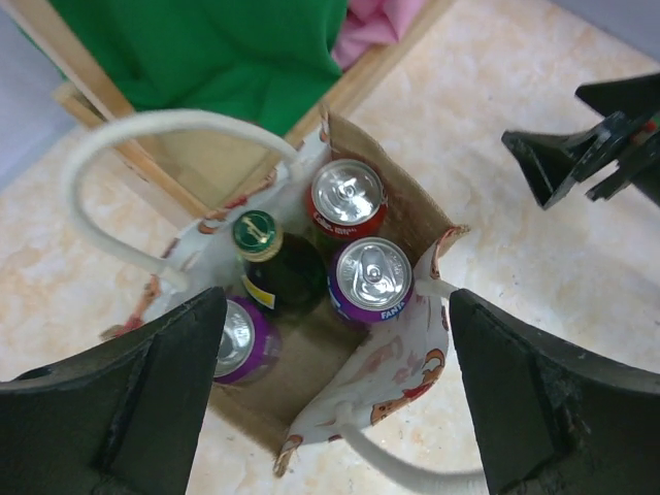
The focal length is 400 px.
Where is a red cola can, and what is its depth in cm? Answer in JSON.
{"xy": [347, 198], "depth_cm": 30.3}
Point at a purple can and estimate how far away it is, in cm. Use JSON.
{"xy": [251, 344], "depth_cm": 27.4}
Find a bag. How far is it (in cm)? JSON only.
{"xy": [331, 366], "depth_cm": 37.9}
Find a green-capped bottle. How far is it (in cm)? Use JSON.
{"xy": [285, 277], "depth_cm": 28.2}
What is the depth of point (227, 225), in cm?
28.7
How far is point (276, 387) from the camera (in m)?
0.373
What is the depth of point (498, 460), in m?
0.104
